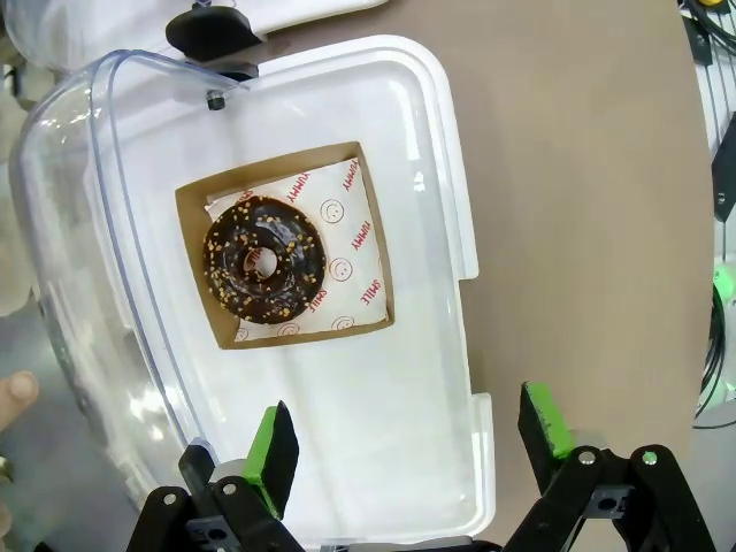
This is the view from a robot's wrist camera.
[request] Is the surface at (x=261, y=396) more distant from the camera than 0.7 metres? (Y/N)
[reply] N
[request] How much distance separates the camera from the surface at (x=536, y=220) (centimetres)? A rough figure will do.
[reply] approximately 30 centimetres
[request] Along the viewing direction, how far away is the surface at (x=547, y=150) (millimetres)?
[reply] approximately 286 millimetres
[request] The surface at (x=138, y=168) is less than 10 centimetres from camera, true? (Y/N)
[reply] N
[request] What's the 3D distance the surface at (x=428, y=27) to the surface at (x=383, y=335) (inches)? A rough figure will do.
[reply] approximately 10 inches
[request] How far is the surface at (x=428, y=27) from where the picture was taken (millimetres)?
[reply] approximately 268 millimetres
